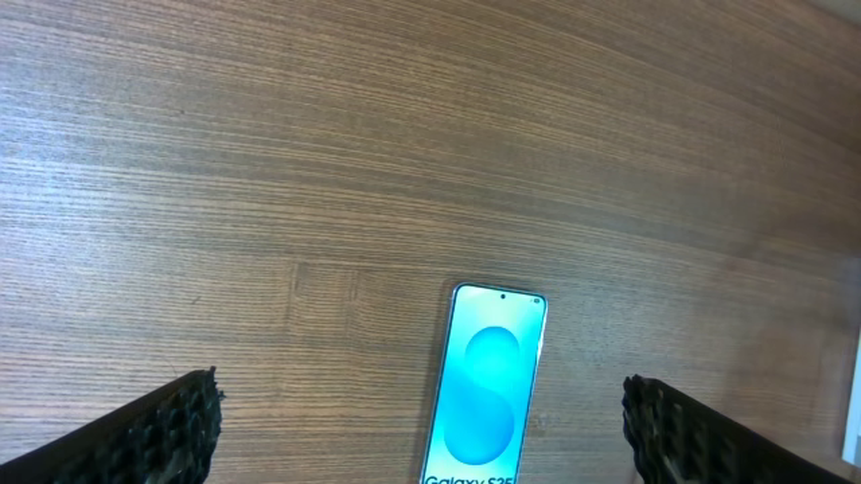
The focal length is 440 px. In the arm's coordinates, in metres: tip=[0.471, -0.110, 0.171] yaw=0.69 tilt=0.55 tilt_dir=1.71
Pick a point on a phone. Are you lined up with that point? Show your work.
Phone: pixel (494, 340)
Where the gripper would land: (339, 297)
Gap right in the picture ≈ 0.102 m
Gap up in the picture ≈ -0.031 m
Picture right, in the arm's axes = (cos(yaw), sin(yaw)) = (cos(0.69), sin(0.69)) = (0.771, 0.637)
Picture up, in the arm's axes = (-sin(yaw), cos(yaw)) = (-0.637, 0.771)
Move = gap right · picture right + gap up · picture up = 0.102 · (0.771, 0.637) + (-0.031) · (-0.637, 0.771) = (0.098, 0.041) m
Target = tip + move = (0.471, -0.110) + (0.098, 0.041) = (0.569, -0.069) m
Distance to move = √(0.098² + 0.041²) = 0.106 m
Lined up (within 0.02 m)? 0.106 ≥ 0.02, so no
